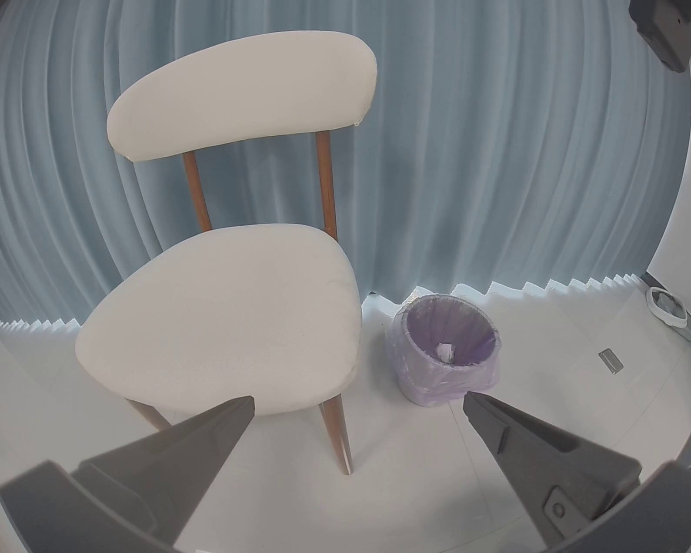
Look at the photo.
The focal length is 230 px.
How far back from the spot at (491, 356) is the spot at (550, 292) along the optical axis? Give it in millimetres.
527

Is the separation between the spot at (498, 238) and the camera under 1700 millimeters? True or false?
true

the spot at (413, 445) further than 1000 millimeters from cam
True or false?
false

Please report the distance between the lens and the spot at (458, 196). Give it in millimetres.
665

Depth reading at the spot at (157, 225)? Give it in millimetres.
563

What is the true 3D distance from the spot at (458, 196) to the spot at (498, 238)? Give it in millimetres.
276

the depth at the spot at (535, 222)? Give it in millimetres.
733

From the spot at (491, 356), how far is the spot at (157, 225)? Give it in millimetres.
952

